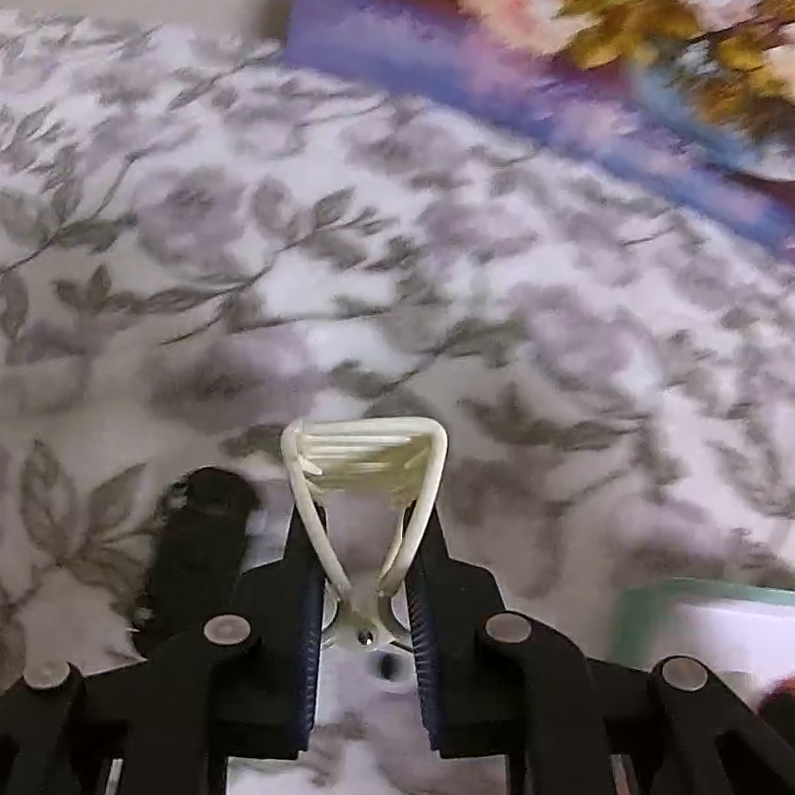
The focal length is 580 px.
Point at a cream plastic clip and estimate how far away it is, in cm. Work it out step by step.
Position in the image: (357, 456)
Edges: (363, 419), (363, 647)
Apparent span = 647 − 419 = 228 px
Actual span ≈ 4.8 cm
Distance = focal length × actual span ÷ apparent span = 580 × 4.8 ÷ 228 = 12.2 cm
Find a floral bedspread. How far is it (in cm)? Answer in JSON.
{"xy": [25, 272], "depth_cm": 26.0}
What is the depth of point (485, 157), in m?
0.348
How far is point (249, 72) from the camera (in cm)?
36.7
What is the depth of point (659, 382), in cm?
27.5
